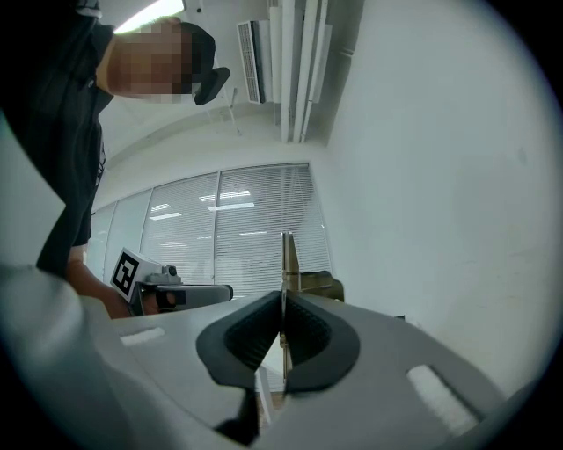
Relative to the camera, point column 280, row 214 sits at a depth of 130.3 centimeters.
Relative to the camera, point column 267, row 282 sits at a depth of 112.1 centimeters.
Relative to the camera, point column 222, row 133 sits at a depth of 167.7 centimeters.
